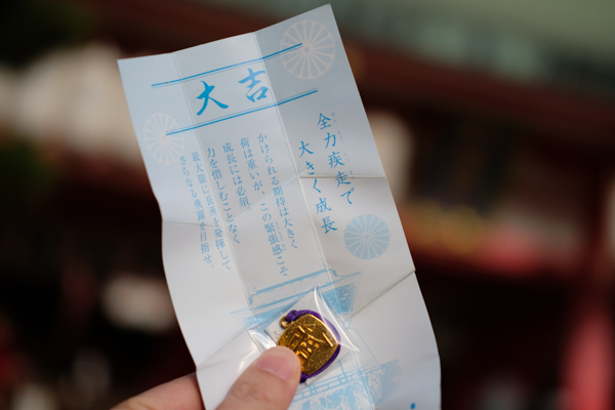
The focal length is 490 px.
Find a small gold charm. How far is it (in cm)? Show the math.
Location: (309, 341)
Endpoints: (285, 317), (326, 363)
Size in pixels = sqrt((326 - 285)^2 + (363 - 317)^2) = 62 px
Real size: about 1.9 cm
Distance = focal length * real size / size in pixels = 490 * 1.9 / 62 = 15.0 cm
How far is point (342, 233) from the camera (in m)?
0.150
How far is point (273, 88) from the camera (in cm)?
15.0
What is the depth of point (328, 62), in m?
0.146
